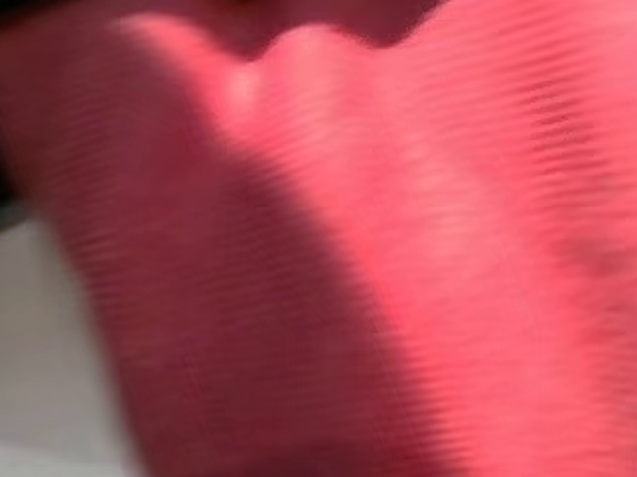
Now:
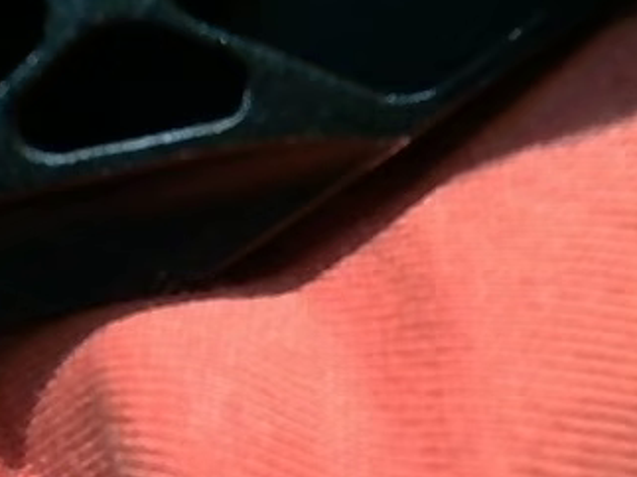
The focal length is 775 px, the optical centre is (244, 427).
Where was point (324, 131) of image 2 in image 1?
out of view
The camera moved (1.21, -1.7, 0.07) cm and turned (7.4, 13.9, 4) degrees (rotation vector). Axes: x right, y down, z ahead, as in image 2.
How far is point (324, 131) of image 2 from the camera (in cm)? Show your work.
In image 1: out of view, so can't triangulate
Depth ≈ 7.0 cm
